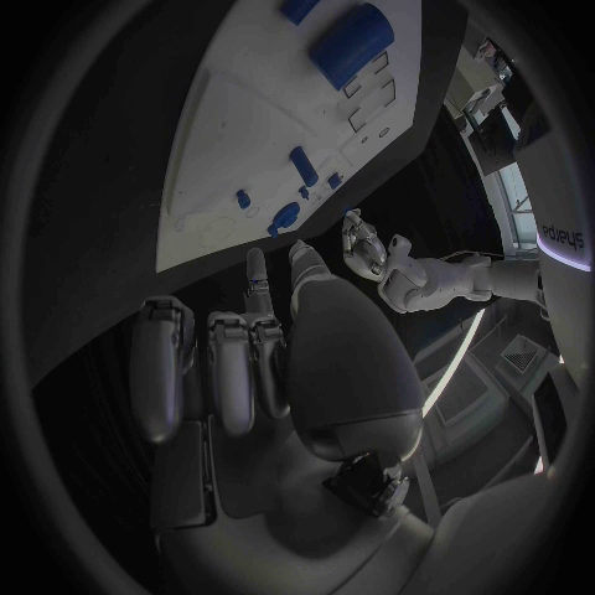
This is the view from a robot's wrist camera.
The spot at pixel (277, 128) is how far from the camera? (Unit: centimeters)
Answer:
The camera is 11.9 cm from the spot at pixel (277, 128).
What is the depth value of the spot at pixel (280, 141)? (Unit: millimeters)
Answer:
136 mm from the camera.
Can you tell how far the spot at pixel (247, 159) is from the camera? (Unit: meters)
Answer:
Maybe 0.131 m.
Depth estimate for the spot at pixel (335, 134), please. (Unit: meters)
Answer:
Its depth is about 0.182 m.
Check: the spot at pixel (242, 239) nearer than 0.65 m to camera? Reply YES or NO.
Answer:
YES
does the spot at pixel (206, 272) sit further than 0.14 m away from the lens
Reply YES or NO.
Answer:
YES
